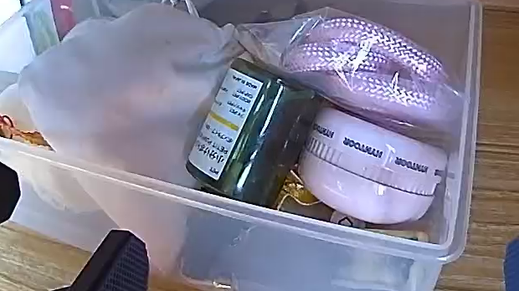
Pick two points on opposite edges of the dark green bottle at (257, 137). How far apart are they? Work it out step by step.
Actual span ≈ 4.0 cm
Endpoints: (207, 114), (298, 157)
Apparent span = sqrt((298 - 207)^2 + (157 - 114)^2) = 101 px
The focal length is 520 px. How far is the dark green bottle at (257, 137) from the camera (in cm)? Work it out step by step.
Depth = focal length * actual span / apparent span = 520 * 4.0 / 101 = 20.6 cm
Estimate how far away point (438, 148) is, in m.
0.206
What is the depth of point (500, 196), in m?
0.250
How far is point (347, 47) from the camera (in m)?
0.196
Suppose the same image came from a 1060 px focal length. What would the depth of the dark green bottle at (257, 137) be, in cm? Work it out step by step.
Depth = focal length * actual span / apparent span = 1060 * 4.0 / 101 = 42.0 cm
